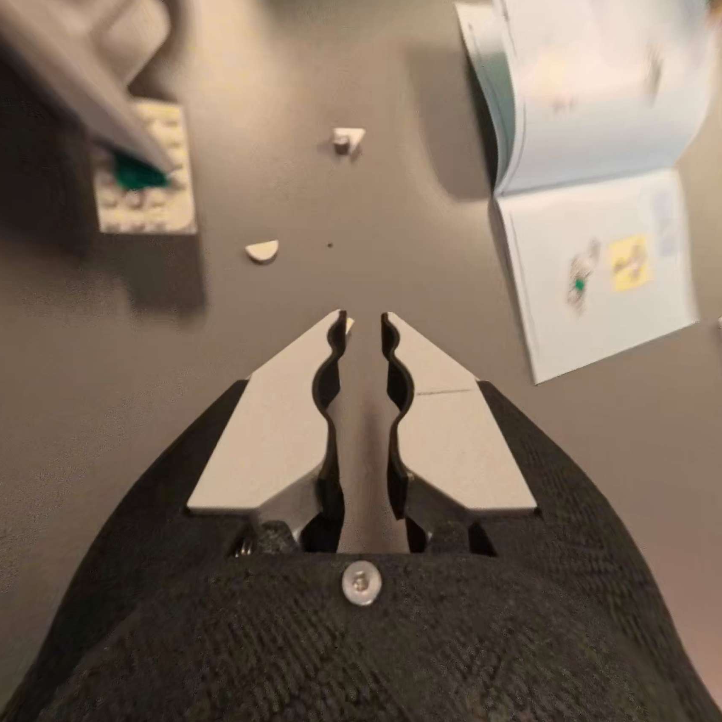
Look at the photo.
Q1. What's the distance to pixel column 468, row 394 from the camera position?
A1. 9.1cm.

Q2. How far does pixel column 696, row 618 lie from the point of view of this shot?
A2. 28.9cm.

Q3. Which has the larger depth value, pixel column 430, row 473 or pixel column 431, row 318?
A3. Pixel column 431, row 318.

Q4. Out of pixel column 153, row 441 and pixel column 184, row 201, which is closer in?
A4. Pixel column 184, row 201.

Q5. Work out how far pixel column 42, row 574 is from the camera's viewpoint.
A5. 15.0cm.

